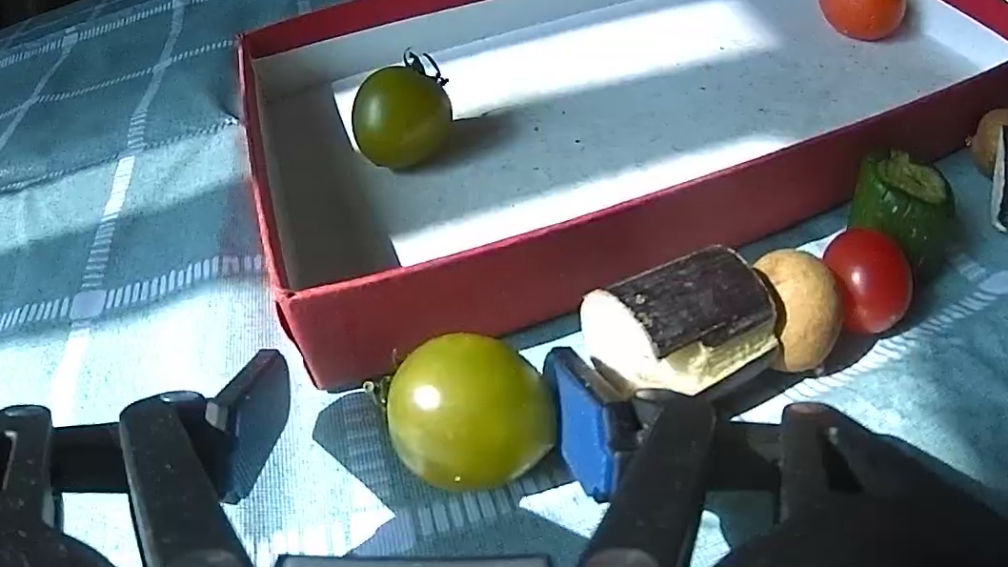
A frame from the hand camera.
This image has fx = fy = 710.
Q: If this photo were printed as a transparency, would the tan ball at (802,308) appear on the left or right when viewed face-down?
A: Left.
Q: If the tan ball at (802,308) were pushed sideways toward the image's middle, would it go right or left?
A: Left.
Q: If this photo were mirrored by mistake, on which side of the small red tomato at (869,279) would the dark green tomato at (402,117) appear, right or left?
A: Right.
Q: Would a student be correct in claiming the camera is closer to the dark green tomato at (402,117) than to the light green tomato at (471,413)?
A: No.
